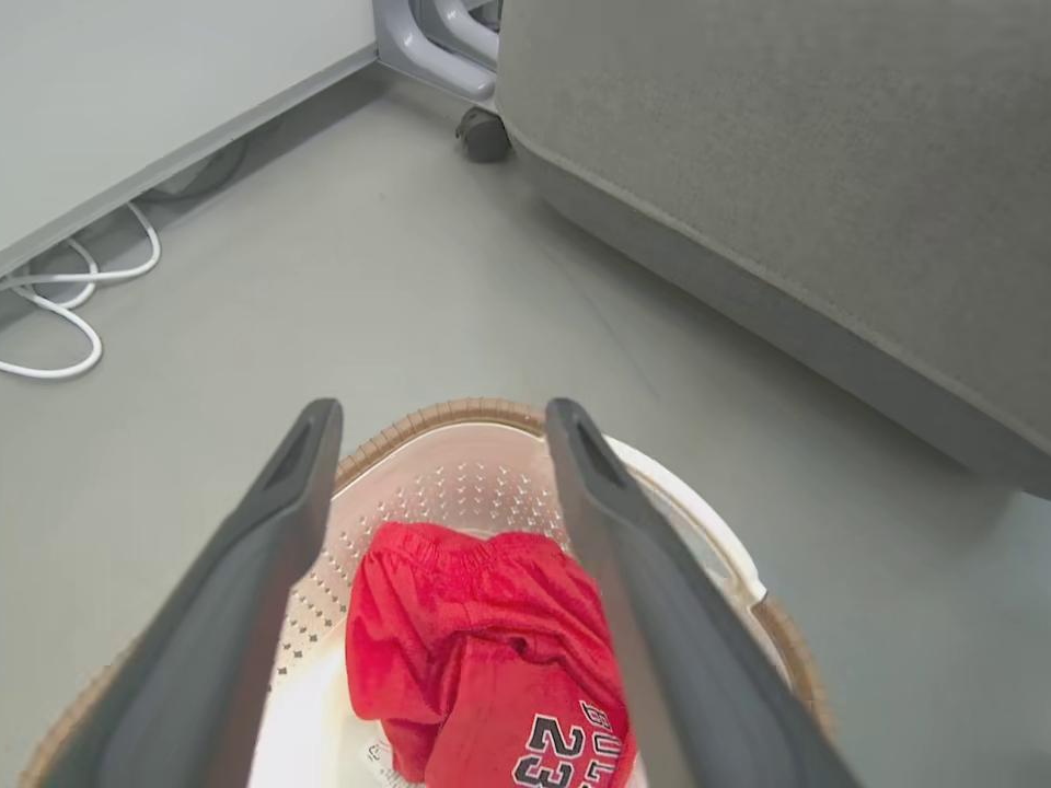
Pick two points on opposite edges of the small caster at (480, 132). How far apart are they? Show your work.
Actual size ≈ 6.0 cm
Opposite edges: (469, 110), (495, 161)
Size in pixels = √((495 - 469)² + (161 - 110)²) = 57 px
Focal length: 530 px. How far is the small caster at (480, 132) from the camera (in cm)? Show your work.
Depth = focal length · actual size / size in pixels = 530 · 6.0 / 57 = 55.8 cm
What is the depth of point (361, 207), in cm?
56.5
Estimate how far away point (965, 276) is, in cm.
26.7
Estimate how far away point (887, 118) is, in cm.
25.3
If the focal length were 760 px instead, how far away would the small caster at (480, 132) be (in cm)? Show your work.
Depth = focal length · actual size / size in pixels = 760 · 6.0 / 57 = 80.0 cm
